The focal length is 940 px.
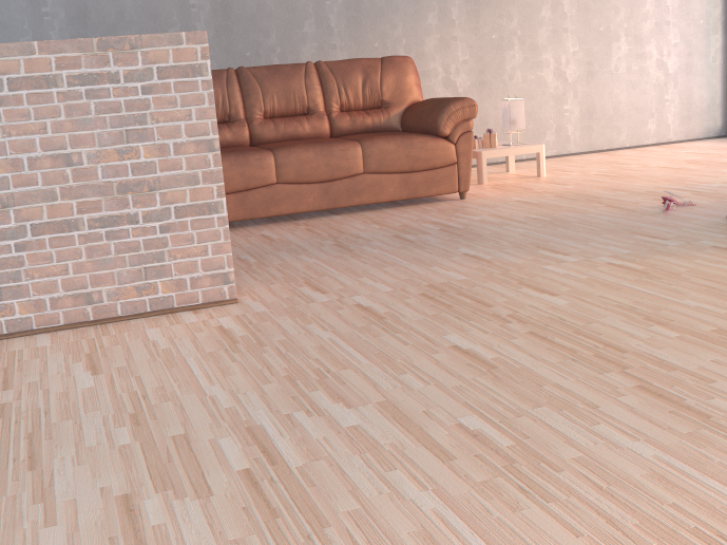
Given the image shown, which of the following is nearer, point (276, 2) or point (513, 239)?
point (513, 239)

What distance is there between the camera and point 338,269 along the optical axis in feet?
13.9

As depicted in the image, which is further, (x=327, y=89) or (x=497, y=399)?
(x=327, y=89)

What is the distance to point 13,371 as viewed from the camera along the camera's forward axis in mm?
3051

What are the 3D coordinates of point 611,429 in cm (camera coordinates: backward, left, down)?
(-218, -58, 37)

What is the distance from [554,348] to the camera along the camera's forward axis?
2825 mm

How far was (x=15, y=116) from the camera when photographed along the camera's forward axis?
3.36 metres

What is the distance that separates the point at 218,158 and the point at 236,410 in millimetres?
1394

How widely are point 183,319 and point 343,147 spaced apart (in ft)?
8.17

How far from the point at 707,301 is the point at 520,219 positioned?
6.71ft

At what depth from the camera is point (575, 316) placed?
10.3 feet

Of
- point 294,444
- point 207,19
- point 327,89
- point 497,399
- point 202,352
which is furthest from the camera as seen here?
point 207,19

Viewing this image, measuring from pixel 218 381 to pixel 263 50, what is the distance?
194 inches

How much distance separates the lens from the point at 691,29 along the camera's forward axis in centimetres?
849

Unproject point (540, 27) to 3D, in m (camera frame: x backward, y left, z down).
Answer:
(-7.99, -1.51, -2.08)

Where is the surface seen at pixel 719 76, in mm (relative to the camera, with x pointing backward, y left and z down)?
(-8680, -3297, -1814)

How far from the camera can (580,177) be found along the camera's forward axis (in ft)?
22.1

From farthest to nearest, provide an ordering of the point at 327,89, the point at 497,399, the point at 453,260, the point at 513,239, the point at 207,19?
the point at 207,19, the point at 327,89, the point at 513,239, the point at 453,260, the point at 497,399

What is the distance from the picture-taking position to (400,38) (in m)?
7.60

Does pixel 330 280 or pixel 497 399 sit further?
pixel 330 280

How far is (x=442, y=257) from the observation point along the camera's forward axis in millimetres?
4320

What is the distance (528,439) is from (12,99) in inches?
88.8

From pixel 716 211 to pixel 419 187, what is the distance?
73.2 inches
